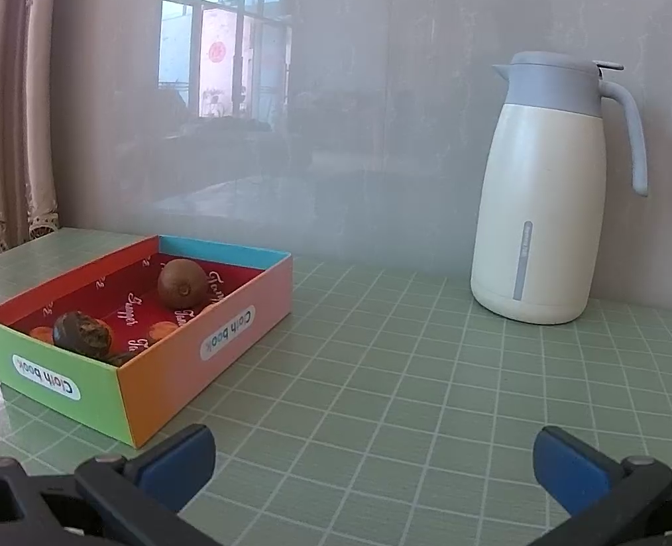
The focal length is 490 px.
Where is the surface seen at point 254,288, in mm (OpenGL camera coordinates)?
(-65, -12, -390)

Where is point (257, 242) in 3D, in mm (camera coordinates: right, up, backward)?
(-110, 43, -688)

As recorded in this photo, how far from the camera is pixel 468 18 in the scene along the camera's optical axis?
50.7 centimetres

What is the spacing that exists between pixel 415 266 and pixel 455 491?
15.43 inches

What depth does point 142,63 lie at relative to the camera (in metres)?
0.680

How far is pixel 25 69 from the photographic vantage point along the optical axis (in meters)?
0.676

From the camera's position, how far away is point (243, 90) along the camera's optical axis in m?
0.635

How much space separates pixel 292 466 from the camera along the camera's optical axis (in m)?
0.267

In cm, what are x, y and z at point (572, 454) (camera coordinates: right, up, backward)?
(5.5, -4.2, -10.1)

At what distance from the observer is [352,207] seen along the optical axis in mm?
624

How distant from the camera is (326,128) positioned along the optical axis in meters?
0.609

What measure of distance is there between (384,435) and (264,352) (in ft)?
0.452

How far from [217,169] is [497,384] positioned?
0.497m

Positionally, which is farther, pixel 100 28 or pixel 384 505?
pixel 100 28

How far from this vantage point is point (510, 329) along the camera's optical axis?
44.2 cm

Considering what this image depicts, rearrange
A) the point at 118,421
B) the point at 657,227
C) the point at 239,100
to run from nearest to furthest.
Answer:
the point at 118,421 < the point at 657,227 < the point at 239,100

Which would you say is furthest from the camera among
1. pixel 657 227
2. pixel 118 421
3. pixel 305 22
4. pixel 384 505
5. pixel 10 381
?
pixel 305 22

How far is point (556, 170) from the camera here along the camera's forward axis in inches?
16.09

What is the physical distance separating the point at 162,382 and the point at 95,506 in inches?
9.05

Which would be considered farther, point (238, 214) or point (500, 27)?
point (238, 214)

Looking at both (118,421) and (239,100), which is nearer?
(118,421)

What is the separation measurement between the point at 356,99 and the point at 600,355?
0.403 m

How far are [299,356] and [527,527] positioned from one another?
225 mm
